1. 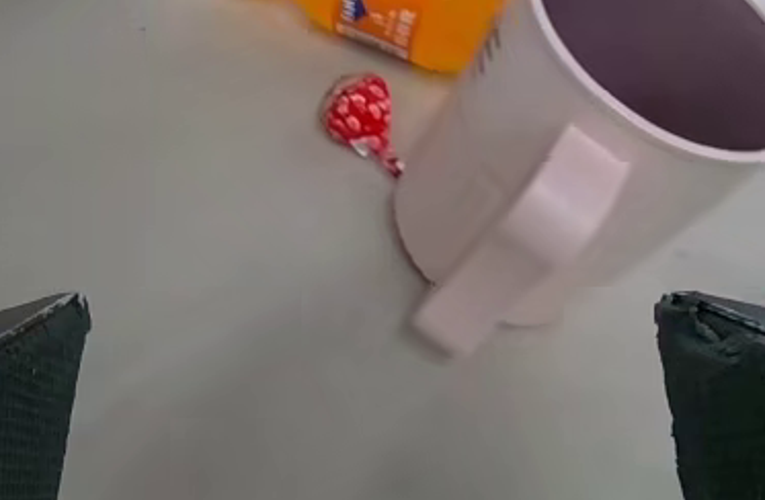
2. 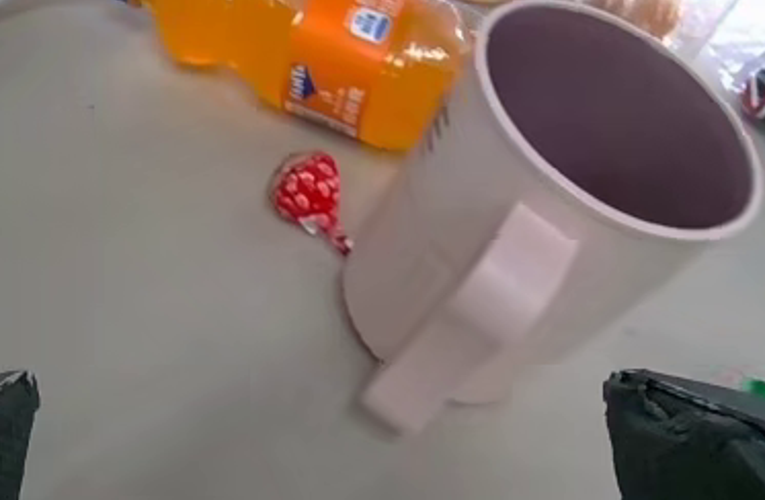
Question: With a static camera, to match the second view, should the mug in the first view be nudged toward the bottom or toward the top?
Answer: toward the bottom

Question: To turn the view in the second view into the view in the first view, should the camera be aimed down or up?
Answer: down

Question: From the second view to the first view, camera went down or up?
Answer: down

